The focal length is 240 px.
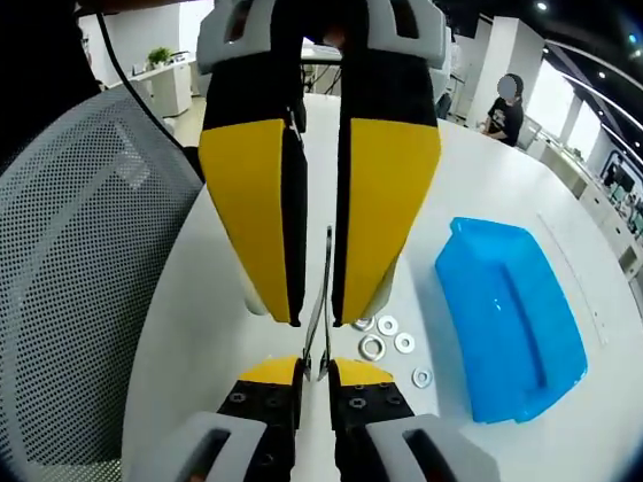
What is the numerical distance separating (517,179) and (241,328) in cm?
63.1

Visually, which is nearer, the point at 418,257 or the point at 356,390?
the point at 356,390

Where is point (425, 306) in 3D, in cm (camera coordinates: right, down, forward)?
(8.5, 5.3, 18.0)

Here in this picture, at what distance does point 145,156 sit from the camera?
185 millimetres

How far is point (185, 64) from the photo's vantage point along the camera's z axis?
2161 mm

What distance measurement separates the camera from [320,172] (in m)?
0.30

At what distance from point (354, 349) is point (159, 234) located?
20.3 cm

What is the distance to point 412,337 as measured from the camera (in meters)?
0.16

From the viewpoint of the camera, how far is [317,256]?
0.20 metres

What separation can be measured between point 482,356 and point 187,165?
0.33m

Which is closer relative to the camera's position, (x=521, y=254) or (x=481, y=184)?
(x=521, y=254)

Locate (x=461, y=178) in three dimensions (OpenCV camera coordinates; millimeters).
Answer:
(235, -108, 353)

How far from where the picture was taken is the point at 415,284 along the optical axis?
7.70 inches

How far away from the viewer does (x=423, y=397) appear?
0.423ft

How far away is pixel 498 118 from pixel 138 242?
233.6 centimetres

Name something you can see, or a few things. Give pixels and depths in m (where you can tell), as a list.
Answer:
- tweezers (322,298)
- washers (386,325): 0.167 m

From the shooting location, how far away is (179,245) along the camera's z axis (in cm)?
19.3

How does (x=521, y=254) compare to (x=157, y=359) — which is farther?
(x=521, y=254)
